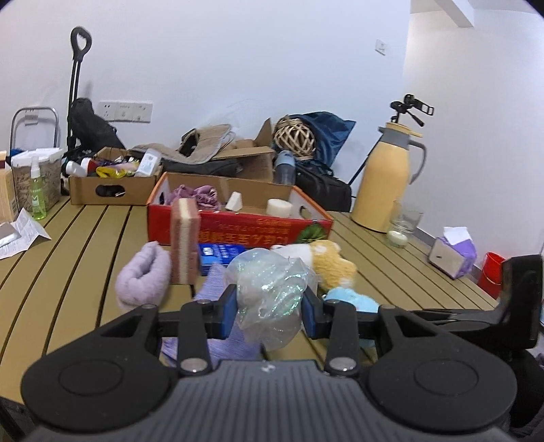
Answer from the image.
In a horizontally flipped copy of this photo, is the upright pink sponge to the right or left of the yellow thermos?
right

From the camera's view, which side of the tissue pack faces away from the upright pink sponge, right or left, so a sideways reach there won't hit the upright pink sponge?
right

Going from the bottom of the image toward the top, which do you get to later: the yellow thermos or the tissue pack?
the yellow thermos

